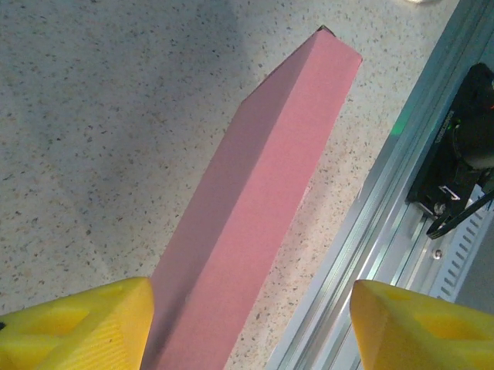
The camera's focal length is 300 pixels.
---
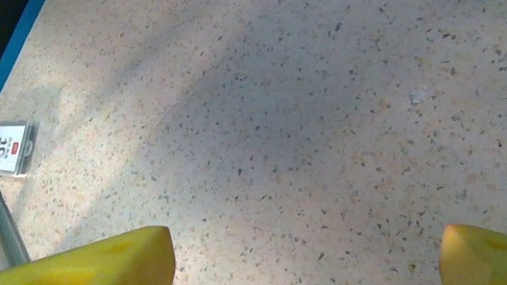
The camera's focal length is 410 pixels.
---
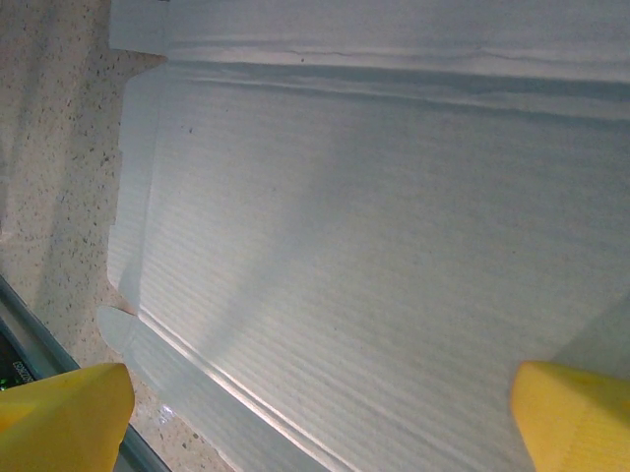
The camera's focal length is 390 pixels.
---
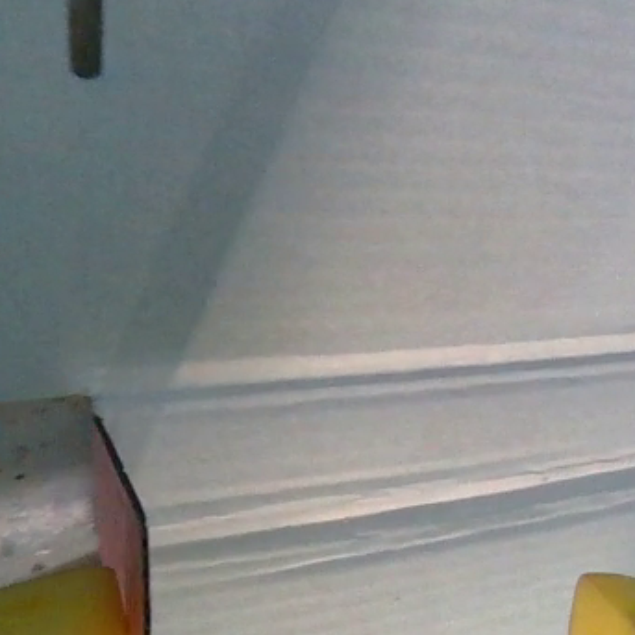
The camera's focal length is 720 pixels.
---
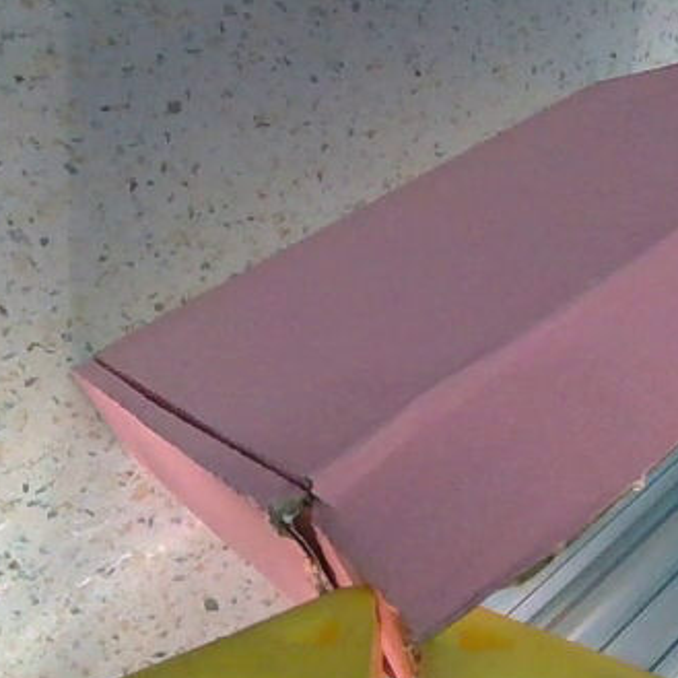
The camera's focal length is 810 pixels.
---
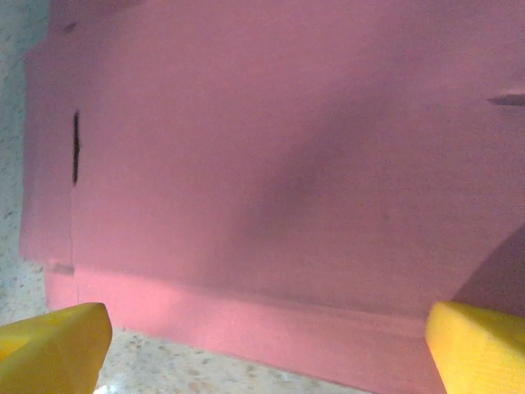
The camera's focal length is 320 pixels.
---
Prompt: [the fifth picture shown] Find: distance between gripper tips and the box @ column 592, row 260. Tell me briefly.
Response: Approximately 0.062 meters.

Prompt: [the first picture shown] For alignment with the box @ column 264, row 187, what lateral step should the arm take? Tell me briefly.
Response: Just about 0.005 meters to the right.

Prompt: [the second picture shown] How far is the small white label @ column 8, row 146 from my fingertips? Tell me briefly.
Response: Distance is 0.437 meters.

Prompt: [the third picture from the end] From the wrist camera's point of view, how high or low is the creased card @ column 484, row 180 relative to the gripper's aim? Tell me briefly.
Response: Jog 0.041 meters up.

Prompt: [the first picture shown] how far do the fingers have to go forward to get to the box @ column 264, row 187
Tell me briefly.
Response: The box @ column 264, row 187: 0.048 meters.

